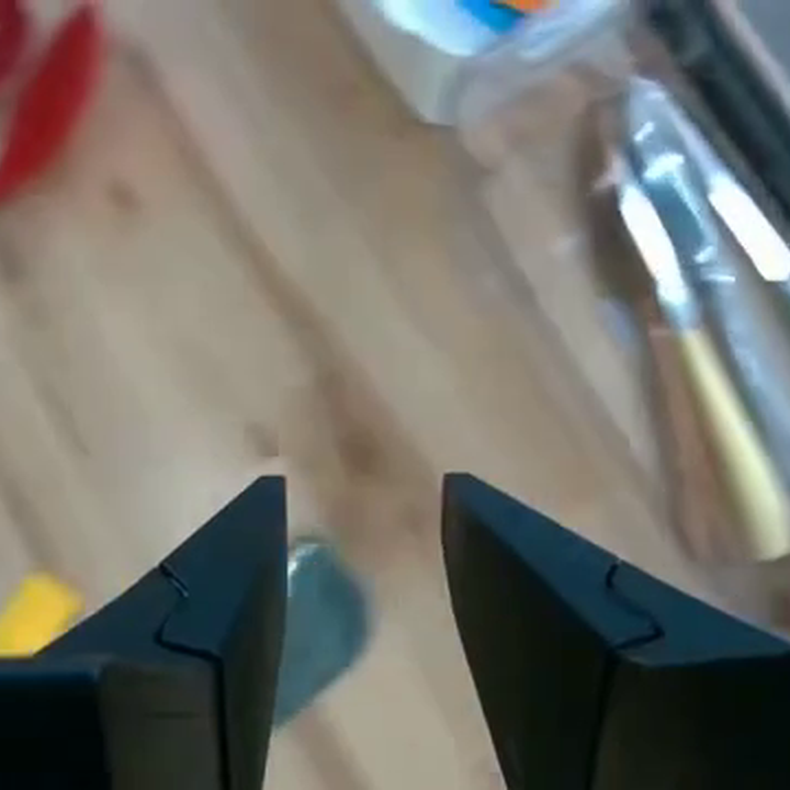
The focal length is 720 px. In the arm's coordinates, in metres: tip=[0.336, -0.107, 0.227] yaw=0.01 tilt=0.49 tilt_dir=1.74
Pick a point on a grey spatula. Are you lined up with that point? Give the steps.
Grey spatula: at (325, 611)
Going straight down, the gripper lands at: (374, 491)
Gap right in the image ≈ -0.023 m
Gap up in the image ≈ -0.055 m
Image right, in the arm's axes = (cos(yaw), sin(yaw)) = (cos(0.01), sin(0.01)) = (1.000, 0.010)
Image up, in the arm's axes = (-sin(yaw), cos(yaw)) = (-0.010, 1.000)
Move = gap right × image right + gap up × image up = -0.023 × (1.000, 0.010) + (-0.055) × (-0.010, 1.000) = (-0.022, -0.055) m
Target = tip + move = (0.336, -0.107) + (-0.022, -0.055) = (0.314, -0.162) m
Length of the move = √((-0.022)² + (-0.055)²) = 0.059 m
Lined up (within 0.02 m)? 0.059 ≥ 0.02, so no
